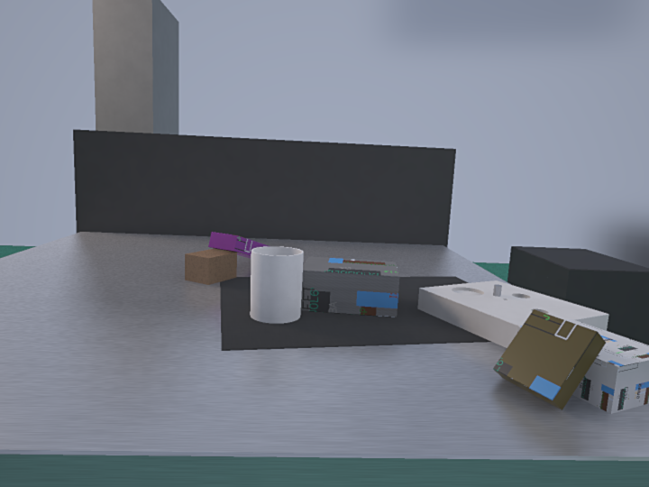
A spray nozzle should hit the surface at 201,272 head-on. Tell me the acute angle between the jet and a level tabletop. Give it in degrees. 0°
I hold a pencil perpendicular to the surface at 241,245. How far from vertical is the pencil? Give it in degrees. 90°
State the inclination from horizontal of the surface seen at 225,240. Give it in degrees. 72°
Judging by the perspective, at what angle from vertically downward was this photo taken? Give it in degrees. 81°
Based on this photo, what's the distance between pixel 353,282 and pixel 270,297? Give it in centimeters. 11.8 cm
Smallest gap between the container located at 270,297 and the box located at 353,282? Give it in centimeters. 0.5 cm
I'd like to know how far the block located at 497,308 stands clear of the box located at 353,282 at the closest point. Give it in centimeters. 3.3 cm
